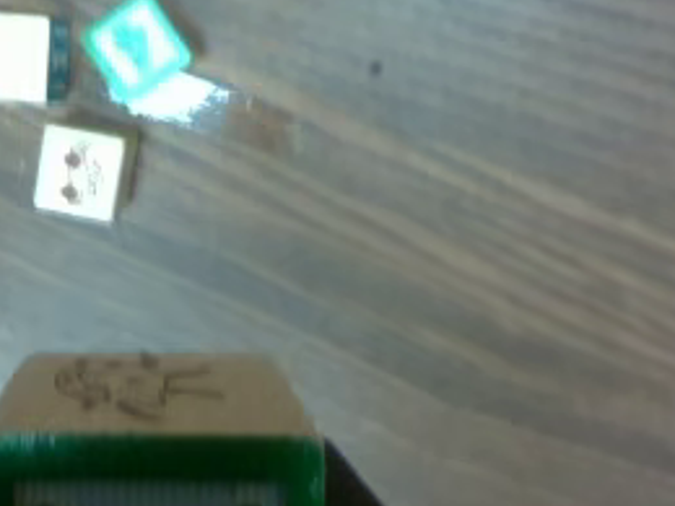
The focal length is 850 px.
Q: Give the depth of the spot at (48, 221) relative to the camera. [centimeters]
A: The depth is 32 centimeters.
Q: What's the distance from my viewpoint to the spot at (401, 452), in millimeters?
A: Looks like 350 millimeters.
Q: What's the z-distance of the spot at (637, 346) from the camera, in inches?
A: Depth: 14 inches.
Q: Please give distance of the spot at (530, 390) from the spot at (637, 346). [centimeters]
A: Roughly 4 centimeters.
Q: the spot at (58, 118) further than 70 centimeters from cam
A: No.
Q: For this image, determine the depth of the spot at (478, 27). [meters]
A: The depth is 0.31 meters.
